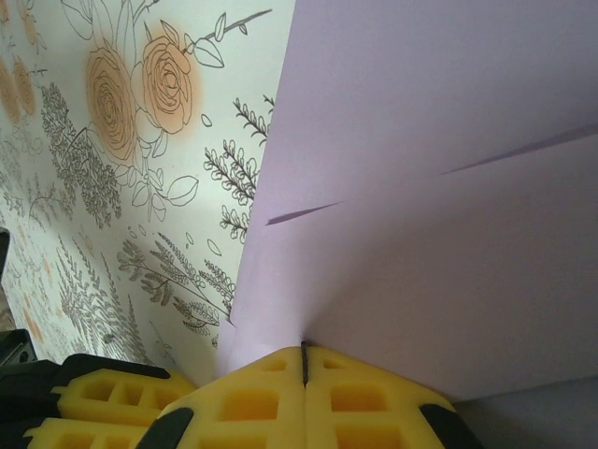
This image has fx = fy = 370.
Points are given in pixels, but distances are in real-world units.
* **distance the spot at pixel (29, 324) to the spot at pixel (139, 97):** 469 millimeters
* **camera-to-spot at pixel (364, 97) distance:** 64 millimeters
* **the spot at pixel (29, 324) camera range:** 448 millimeters
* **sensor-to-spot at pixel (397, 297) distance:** 70 millimeters
